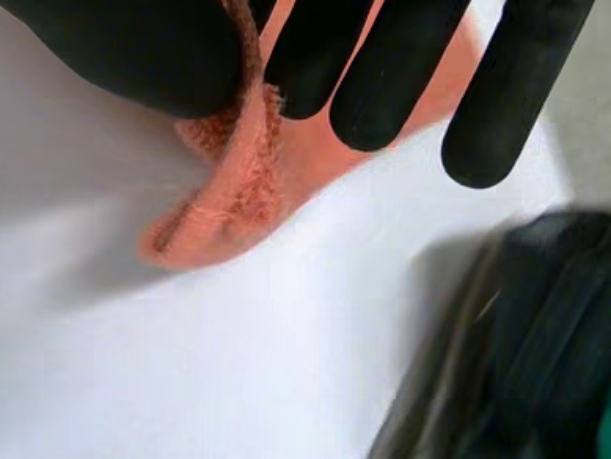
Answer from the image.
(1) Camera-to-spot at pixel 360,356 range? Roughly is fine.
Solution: Approx. 25 cm.
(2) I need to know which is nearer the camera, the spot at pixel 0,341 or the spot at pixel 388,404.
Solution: The spot at pixel 0,341.
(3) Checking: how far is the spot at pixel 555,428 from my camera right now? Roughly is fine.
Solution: Approx. 21 cm.
